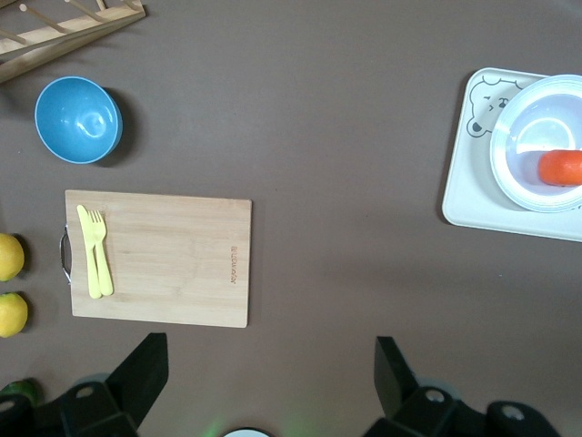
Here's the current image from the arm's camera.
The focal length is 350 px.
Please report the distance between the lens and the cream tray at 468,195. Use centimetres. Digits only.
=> 61.8
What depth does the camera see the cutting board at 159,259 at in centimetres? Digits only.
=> 63.4
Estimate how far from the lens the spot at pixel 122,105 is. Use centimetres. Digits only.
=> 60.3
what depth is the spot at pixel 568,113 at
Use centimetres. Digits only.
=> 59.6
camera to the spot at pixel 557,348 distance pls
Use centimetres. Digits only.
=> 66.5
